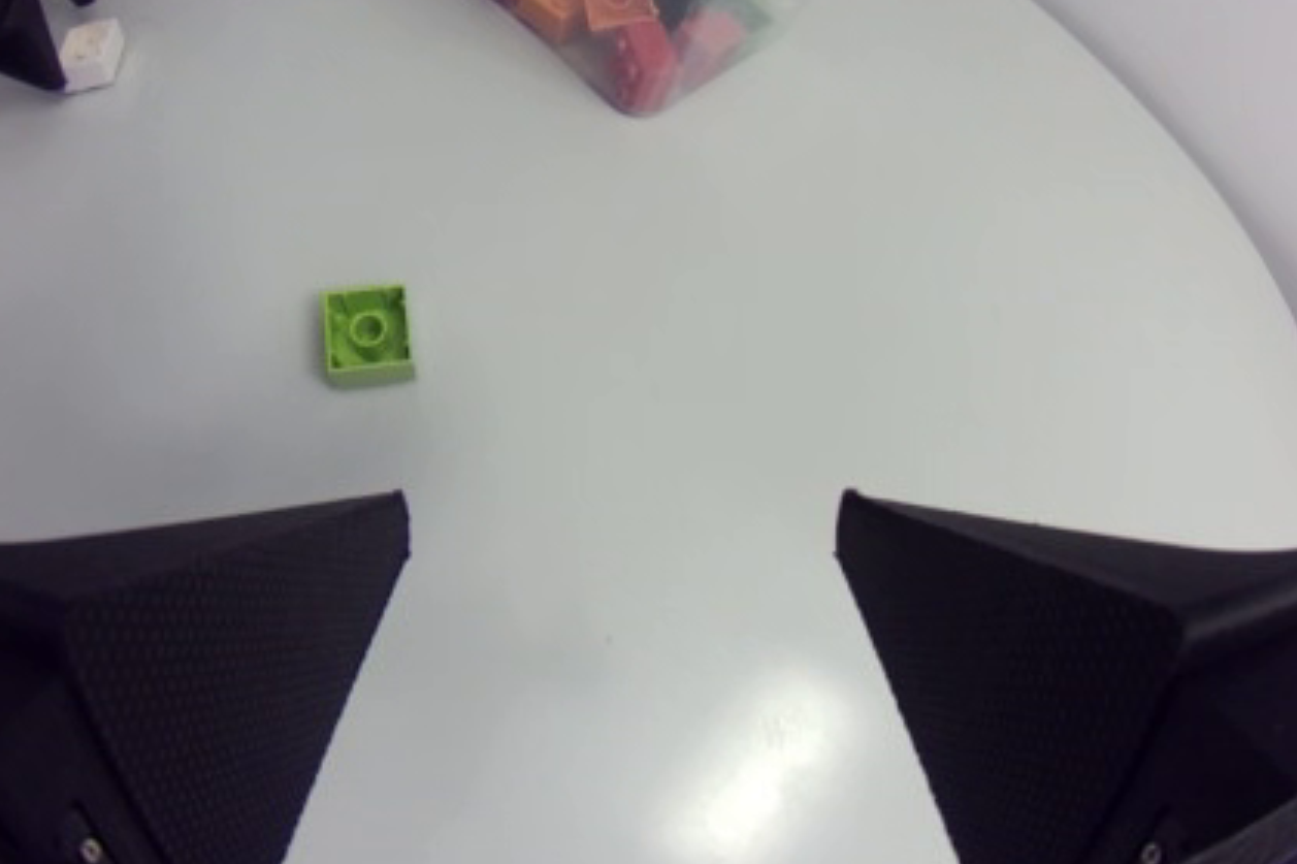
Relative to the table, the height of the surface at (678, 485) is 0.0 cm.
